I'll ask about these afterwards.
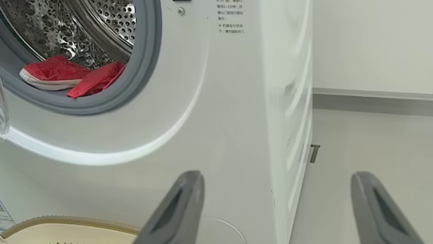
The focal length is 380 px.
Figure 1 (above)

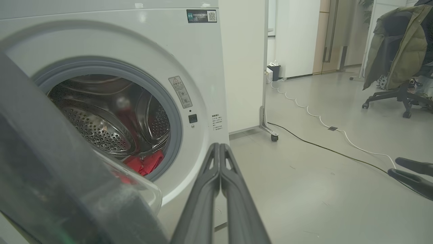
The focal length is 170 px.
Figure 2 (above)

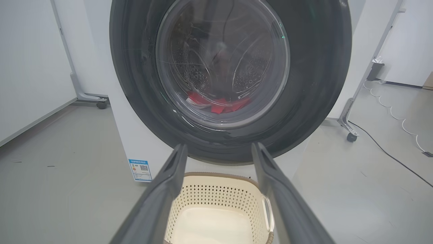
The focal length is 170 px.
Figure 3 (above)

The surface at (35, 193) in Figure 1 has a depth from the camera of 63.2 centimeters.
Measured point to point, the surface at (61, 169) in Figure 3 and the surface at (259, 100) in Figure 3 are 75.0 centimeters apart.
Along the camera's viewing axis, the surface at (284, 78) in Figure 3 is 36.5 centimeters out.
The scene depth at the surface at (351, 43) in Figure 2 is 270.4 centimeters.
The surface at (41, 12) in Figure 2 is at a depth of 23.0 centimeters.
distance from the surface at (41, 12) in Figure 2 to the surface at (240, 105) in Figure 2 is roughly 96.2 centimeters
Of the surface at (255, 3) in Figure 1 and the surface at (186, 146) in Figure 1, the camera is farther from the surface at (186, 146) in Figure 1.
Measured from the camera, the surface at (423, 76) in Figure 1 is 87.9 centimeters away.
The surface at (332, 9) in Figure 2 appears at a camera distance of 240.4 centimeters.
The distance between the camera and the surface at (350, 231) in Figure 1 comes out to 62.8 centimeters.
